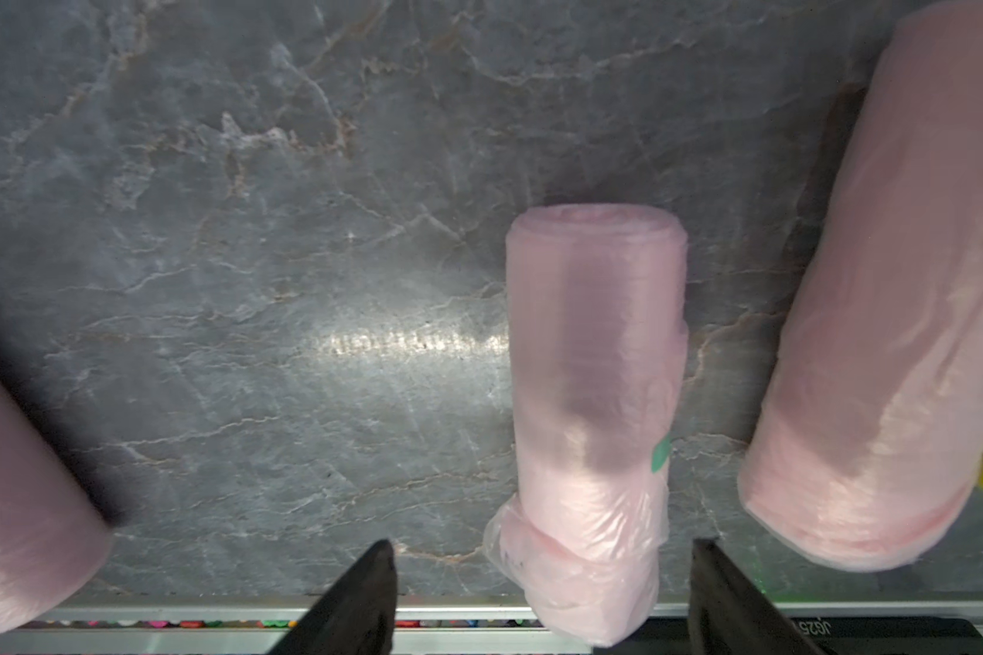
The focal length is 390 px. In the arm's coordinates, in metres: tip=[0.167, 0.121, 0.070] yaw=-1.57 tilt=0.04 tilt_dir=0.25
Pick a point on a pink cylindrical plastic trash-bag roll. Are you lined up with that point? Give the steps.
Pink cylindrical plastic trash-bag roll: pixel (577, 535)
Going straight down, the gripper lands at: (541, 493)
Error right in the picture ≈ 0.011 m
Error up in the picture ≈ -0.013 m
Picture right, in the arm's axes = (cos(yaw), sin(yaw)) = (cos(-1.57), sin(-1.57)) = (0.001, -1.000)
Picture up, in the arm's axes = (-sin(yaw), cos(yaw)) = (1.000, 0.001)
Move = error right × picture right + error up × picture up = 0.011 × (0.001, -1.000) + (-0.013) × (1.000, 0.001) = (-0.013, -0.011) m
New position = tip + move = (0.167, 0.121) + (-0.013, -0.011) = (0.154, 0.110) m
Length of the move = √((-0.013)² + (-0.011)²) = 0.017 m
Lined up (within 0.02 m)? 0.017 < 0.02, so yes
